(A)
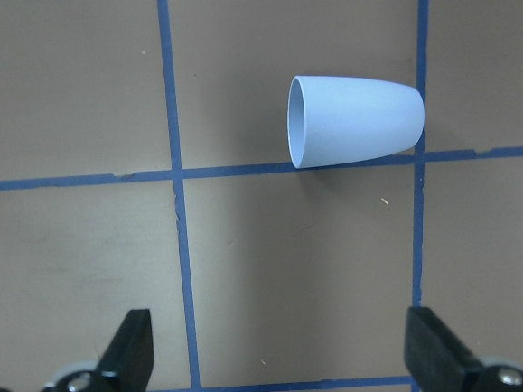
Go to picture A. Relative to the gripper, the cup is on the right.
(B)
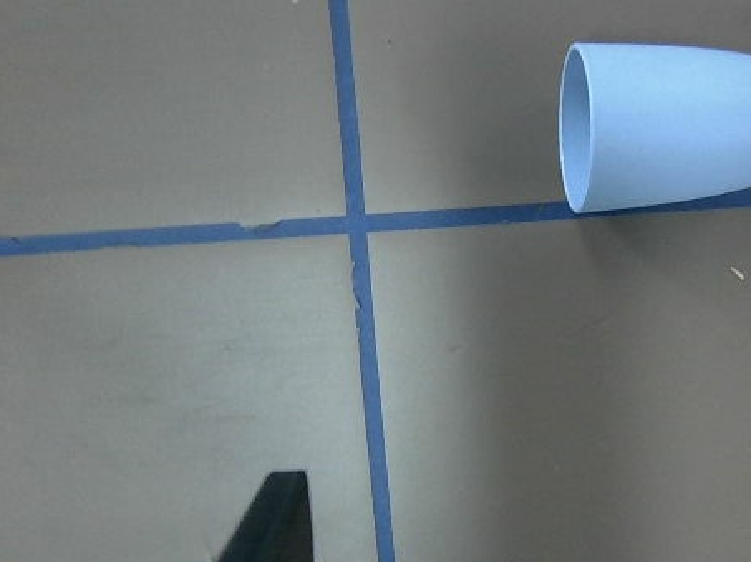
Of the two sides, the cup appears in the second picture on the right.
